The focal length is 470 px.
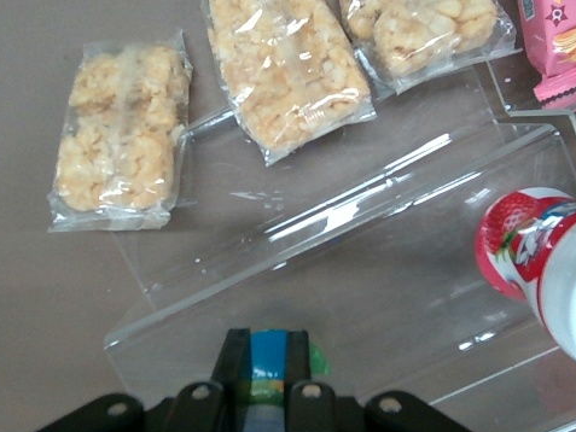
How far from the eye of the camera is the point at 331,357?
1.015 ft

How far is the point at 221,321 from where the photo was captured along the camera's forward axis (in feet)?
1.00

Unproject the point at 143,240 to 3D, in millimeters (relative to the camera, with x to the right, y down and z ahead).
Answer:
(-94, 16, 305)

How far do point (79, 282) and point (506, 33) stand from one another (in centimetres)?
29.4

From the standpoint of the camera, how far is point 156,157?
24.7 cm

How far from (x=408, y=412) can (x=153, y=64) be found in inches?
9.00

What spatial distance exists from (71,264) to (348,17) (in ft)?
0.76

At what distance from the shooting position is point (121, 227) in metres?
0.25

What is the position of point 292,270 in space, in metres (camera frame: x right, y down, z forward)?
(0.003, 0.035, 0.302)

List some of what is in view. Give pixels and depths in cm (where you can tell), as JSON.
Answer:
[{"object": "clear acrylic stand", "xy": [393, 266]}, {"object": "green gum", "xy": [268, 389], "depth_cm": 13.5}]

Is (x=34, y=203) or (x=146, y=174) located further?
(x=34, y=203)

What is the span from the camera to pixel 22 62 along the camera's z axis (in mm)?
292

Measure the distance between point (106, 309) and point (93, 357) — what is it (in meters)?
0.04

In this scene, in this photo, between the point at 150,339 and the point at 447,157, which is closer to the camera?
the point at 150,339

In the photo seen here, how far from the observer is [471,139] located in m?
0.28

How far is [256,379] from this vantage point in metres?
0.14

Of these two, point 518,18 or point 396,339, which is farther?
point 396,339

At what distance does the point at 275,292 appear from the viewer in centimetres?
30.5
